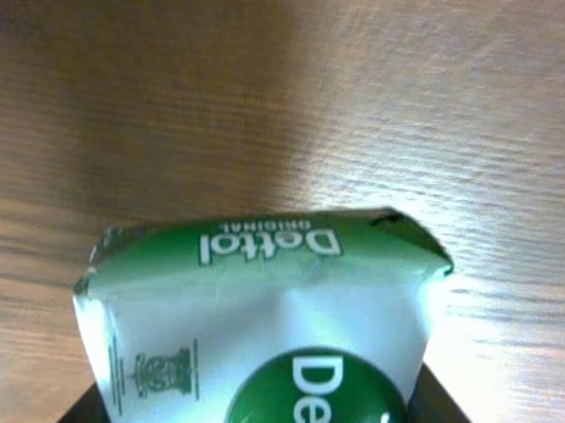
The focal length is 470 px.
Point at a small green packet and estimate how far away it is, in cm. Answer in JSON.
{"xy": [254, 315], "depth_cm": 6.1}
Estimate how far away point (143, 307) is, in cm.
6.0
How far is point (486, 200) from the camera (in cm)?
12.9
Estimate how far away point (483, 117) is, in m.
0.12
